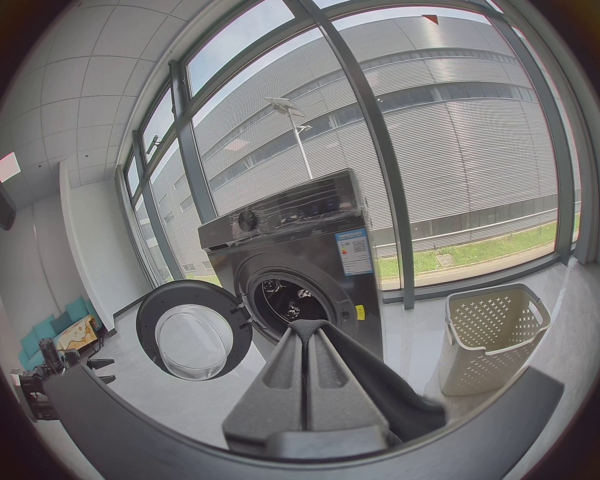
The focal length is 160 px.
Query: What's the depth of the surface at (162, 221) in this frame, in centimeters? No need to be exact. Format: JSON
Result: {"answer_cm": 209}
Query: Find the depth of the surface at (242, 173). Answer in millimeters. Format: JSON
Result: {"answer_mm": 1201}
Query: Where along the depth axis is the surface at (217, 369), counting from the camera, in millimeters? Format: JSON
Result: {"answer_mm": 455}
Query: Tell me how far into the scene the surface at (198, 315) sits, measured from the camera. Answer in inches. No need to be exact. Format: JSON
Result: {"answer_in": 19}
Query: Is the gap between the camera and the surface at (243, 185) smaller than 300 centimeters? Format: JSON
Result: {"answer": true}
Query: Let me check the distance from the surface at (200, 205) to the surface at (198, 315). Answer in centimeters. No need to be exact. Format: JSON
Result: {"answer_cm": 117}
